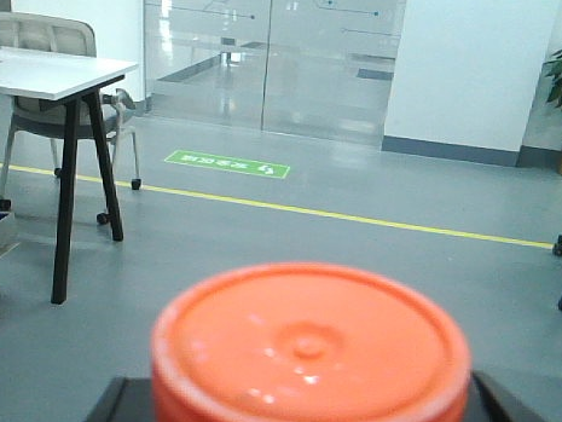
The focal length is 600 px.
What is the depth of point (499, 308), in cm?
236.4
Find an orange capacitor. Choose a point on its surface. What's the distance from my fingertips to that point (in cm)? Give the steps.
Where the fingertips would meet: pixel (291, 399), depth ≈ 12.0 cm
Orange capacitor: pixel (311, 393), depth ≈ 7.4 cm
Forward = object depth − fingertip depth = 7.4 − 12.0 = -4.6 cm
Right of the fingertips ≈ 0.2 cm
Down from the fingertips ≈ -1.2 cm
Distance = √(forward² + right² + down²) = √((-4.6)² + 0.2² + (-1.2)²) = 4.8 cm
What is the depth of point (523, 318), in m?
2.311
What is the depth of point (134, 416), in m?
0.099
